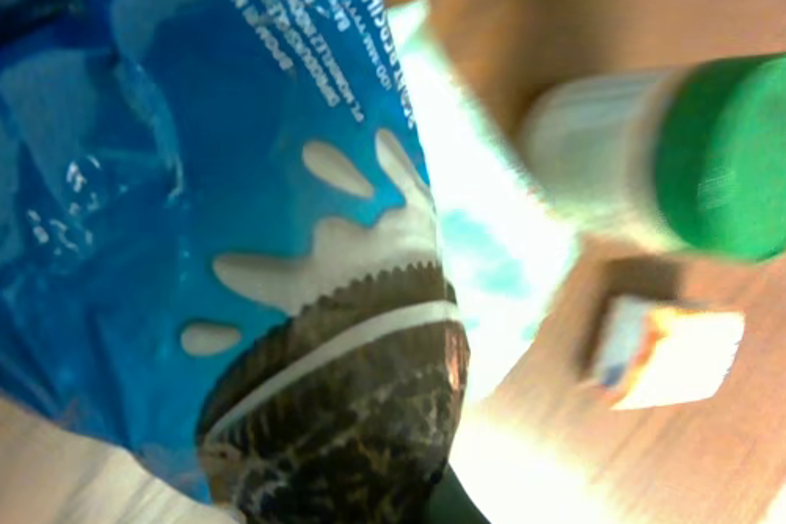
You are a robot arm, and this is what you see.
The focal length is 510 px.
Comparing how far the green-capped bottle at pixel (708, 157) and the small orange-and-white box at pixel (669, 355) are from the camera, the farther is the small orange-and-white box.
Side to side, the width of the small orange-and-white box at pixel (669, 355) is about 7.0 cm.
